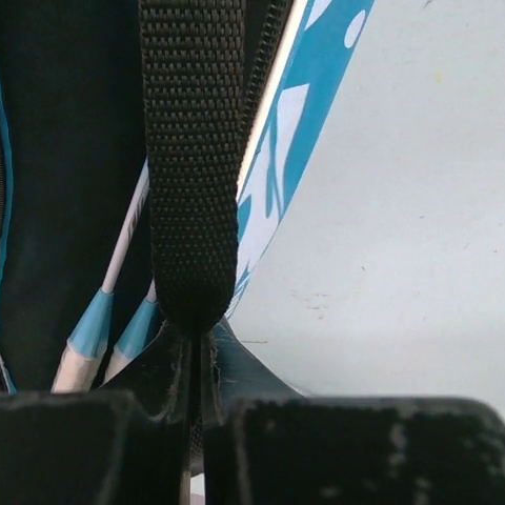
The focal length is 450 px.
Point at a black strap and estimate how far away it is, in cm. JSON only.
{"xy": [189, 28], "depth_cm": 9.3}
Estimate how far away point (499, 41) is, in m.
0.247
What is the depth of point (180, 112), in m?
0.100
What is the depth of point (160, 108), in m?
0.099
